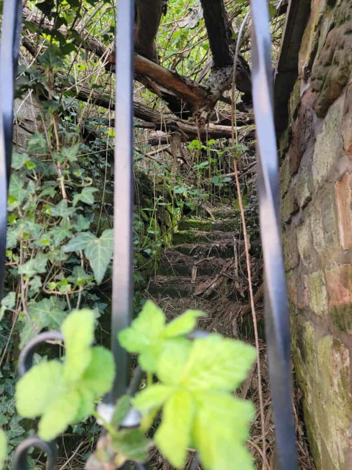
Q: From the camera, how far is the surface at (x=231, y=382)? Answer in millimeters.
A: 1003
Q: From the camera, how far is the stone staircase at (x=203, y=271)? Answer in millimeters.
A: 4171
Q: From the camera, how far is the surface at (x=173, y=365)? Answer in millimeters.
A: 1034
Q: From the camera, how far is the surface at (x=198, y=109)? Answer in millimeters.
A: 3888
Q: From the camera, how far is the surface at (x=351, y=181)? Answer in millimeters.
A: 1747
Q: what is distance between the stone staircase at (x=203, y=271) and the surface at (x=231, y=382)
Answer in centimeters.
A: 317.2
